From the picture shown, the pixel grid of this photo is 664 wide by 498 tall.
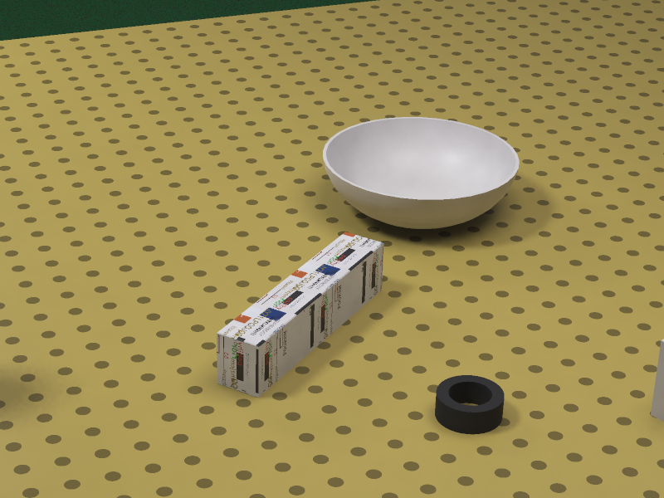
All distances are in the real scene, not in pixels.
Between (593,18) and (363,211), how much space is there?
645 millimetres

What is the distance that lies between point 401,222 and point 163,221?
21.5 centimetres

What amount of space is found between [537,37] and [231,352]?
0.82m

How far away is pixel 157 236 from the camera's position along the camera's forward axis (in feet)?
4.72

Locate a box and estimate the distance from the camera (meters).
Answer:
[299, 314], 1.239 meters

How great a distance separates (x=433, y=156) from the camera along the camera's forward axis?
1.55 meters

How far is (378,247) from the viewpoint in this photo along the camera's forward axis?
1.33m

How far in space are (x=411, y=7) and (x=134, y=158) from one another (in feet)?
1.75

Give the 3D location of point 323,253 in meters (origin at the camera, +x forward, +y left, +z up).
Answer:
(1.322, 0.007, -0.004)

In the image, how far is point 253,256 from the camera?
1410mm

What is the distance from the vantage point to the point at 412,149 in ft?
5.10

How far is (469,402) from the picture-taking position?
121.7 centimetres

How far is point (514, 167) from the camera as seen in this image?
1473 millimetres

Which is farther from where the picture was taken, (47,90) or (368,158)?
(47,90)

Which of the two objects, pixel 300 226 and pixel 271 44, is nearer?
pixel 300 226

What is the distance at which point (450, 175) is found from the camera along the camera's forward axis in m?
1.54

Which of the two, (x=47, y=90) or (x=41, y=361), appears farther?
(x=47, y=90)

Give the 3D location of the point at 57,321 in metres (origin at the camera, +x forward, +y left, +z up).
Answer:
(1.306, 0.219, -0.058)
